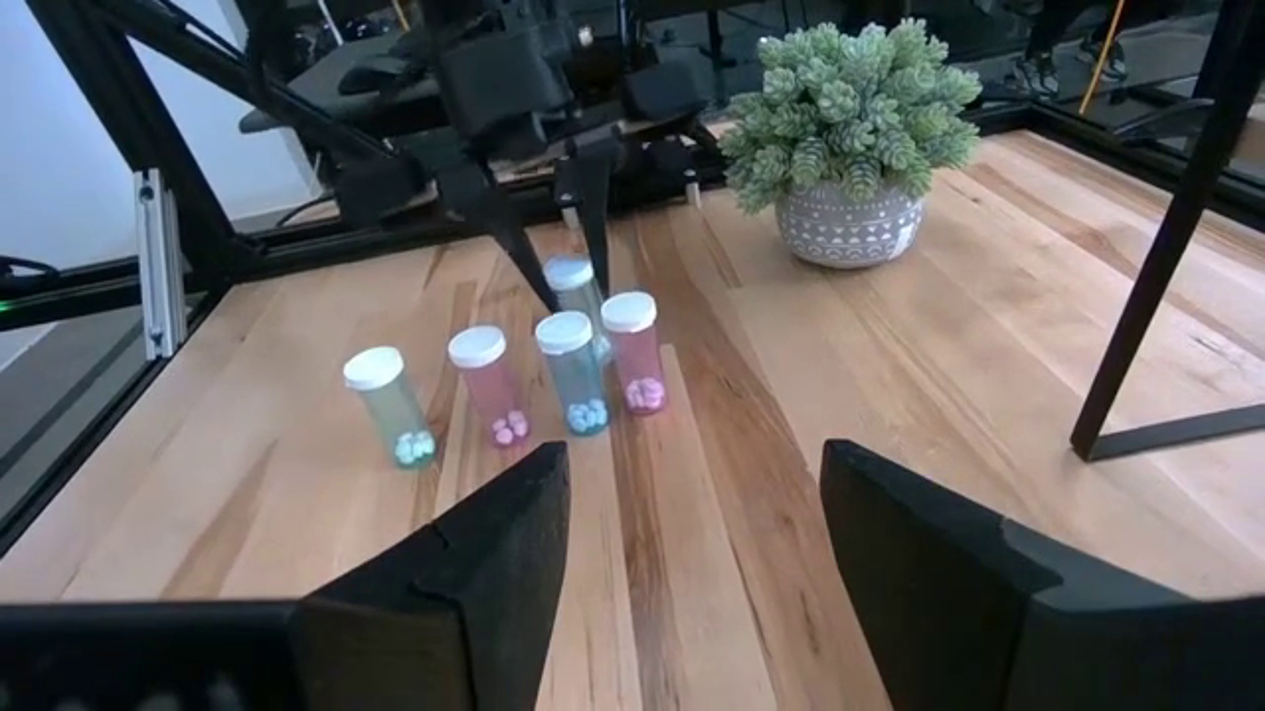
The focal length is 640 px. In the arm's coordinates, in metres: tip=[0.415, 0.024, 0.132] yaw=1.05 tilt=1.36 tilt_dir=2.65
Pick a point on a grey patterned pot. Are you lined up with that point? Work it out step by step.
Grey patterned pot: at (841, 234)
Where the gripper would land if lowered vertically: below the image
Offset right in the image ≈ 0.096 m
Offset up in the image ≈ 0.288 m
Image right, in the arm's axes = (cos(yaw), sin(yaw)) = (cos(1.05), sin(1.05)) = (0.498, 0.867)
Image up, in the arm's axes = (-sin(yaw), cos(yaw)) = (-0.867, 0.498)
Move = offset right · image right + offset up · image up = 0.096 · (0.498, 0.867) + 0.288 · (-0.867, 0.498) = (-0.202, 0.227) m
New position = tip + move = (0.415, 0.024) + (-0.202, 0.227) = (0.213, 0.251) m
Length of the move = √((-0.202)² + 0.227²) = 0.304 m
Lined up (within 0.02 m)? 0.304 ≥ 0.02, so no
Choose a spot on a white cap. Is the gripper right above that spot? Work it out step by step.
White cap: at (629, 313)
Where the gripper would land if lowered vertically: below the image
Offset right in the image ≈ -0.029 m
Offset up in the image ≈ 0.185 m
Image right, in the arm's axes = (cos(yaw), sin(yaw)) = (cos(1.05), sin(1.05)) = (0.498, 0.867)
Image up, in the arm's axes = (-sin(yaw), cos(yaw)) = (-0.867, 0.498)
Move = offset right · image right + offset up · image up = -0.029 · (0.498, 0.867) + 0.185 · (-0.867, 0.498) = (-0.175, 0.067) m
New position = tip + move = (0.415, 0.024) + (-0.175, 0.067) = (0.240, 0.091) m
Length of the move = √((-0.175)² + 0.067²) = 0.187 m
Lined up (within 0.02 m)? 0.187 ≥ 0.02, so no
